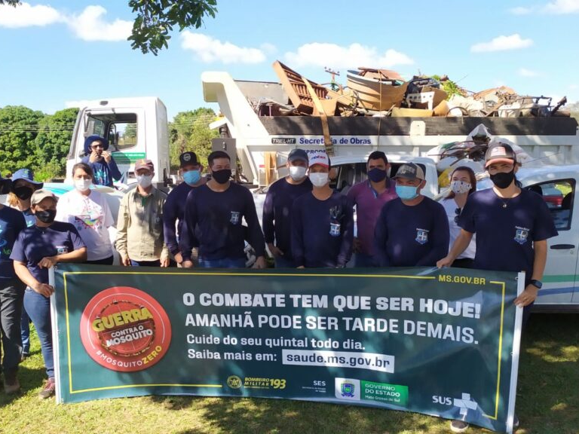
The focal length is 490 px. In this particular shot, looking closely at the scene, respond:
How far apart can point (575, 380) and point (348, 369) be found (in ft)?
6.86

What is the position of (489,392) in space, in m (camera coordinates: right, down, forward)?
(1.34, 1.18, 3.41)

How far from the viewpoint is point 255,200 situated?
666cm

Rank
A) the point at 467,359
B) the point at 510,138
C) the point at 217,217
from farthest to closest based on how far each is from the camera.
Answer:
the point at 510,138 > the point at 217,217 > the point at 467,359

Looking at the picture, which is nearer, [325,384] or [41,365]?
[325,384]

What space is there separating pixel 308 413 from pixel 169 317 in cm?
127

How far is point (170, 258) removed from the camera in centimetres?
449

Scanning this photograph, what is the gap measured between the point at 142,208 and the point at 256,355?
1.77m

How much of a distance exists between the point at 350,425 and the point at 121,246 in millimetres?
2579

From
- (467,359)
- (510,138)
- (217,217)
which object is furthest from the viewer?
(510,138)

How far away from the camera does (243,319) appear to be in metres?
3.70

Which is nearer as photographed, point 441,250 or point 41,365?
point 441,250

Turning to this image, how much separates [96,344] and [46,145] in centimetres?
5688

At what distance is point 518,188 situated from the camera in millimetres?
3479

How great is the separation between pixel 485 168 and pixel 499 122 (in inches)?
178

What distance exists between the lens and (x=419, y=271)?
3487 mm

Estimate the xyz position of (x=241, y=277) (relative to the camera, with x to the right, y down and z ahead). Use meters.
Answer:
(-0.36, 0.46, 3.68)

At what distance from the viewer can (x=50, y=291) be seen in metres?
3.67

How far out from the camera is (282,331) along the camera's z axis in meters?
3.67

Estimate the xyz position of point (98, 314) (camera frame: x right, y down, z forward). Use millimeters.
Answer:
(-1485, 759, 3736)

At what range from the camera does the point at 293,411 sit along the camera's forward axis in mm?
3675

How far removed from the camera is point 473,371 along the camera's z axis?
344 centimetres

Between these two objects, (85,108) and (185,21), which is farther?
(85,108)
